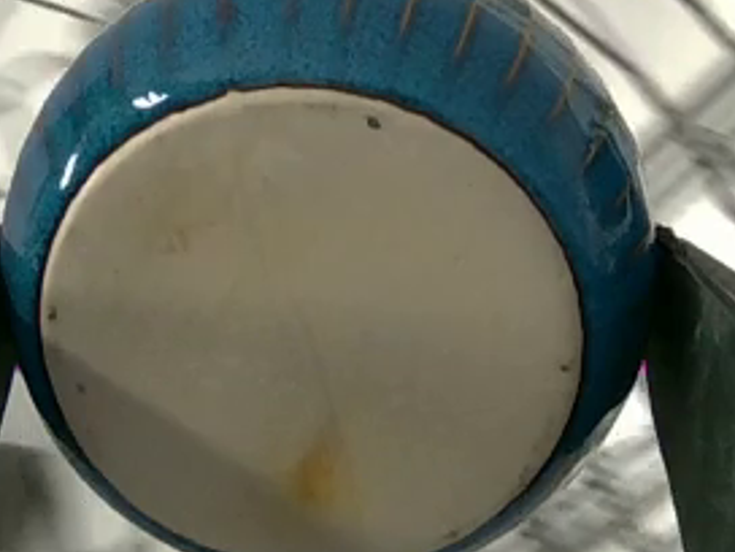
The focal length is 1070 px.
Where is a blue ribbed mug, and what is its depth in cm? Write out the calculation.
Location: (331, 261)
Endpoints: (38, 116), (621, 407)
Apparent size = sqrt((621 - 38)^2 + (407 - 116)^2) = 652 px
Real size ≈ 7.4 cm
Distance = focal length * real size / apparent size = 1070 * 7.4 / 652 = 12.1 cm
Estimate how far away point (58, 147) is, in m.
0.12
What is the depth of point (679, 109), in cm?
33.1
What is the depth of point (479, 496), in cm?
12.1
